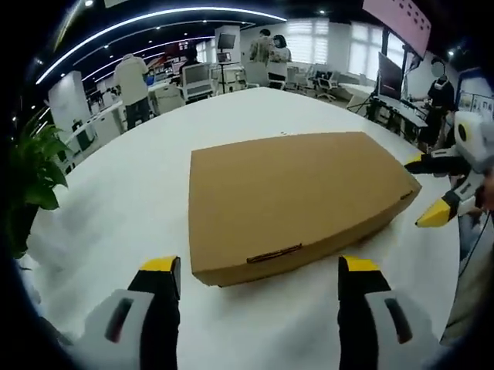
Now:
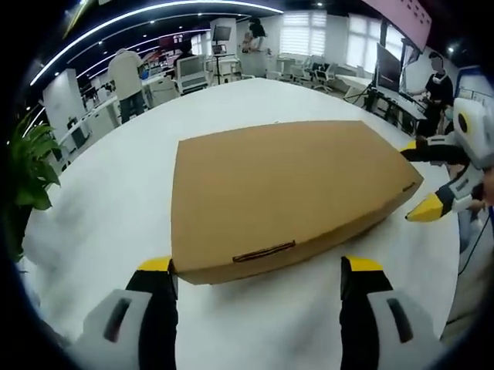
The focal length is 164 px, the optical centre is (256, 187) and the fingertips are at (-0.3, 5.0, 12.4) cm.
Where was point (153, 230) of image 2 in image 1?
[161, 234]
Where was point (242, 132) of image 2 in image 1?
[252, 144]
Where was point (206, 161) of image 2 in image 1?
[219, 172]
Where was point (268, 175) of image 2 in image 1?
[277, 186]
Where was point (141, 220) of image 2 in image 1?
[150, 223]
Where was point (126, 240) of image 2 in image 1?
[134, 242]
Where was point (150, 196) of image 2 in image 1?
[159, 202]
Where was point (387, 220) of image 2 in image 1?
[389, 226]
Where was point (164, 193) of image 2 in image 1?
[173, 199]
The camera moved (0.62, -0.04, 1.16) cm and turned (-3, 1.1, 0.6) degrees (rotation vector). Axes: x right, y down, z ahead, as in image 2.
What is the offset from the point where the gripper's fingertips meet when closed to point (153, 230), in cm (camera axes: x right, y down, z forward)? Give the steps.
Match in image 1: (161, 234)
Lens distortion: too large to triangulate
Depth by eye ≈ 19.7 cm
Right of the camera ≈ -15.0 cm
Down from the camera ≈ 6.3 cm
Offset = (right, down, depth) − fingertips = (-15.0, 6.3, 19.7) − (-0.3, 5.0, 12.4) = (-14.7, 1.3, 7.3) cm
Between the fingers? no
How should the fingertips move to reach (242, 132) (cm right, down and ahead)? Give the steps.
Match in image 1: (252, 144)
Lens distortion: small
With the camera's turn undone = (252, 144) rotated by (3, -1.1, -0.6) degrees = (248, 135)
Shift in x = 248 − 242 = 6 px, too small to triangulate
Depth by eye ≈ 18.5 cm
Right of the camera ≈ -1.6 cm
Down from the camera ≈ -6.6 cm
Offset = (right, down, depth) − fingertips = (-1.6, -6.6, 18.5) − (-0.3, 5.0, 12.4) = (-1.3, -11.6, 6.1) cm
Between the fingers? no
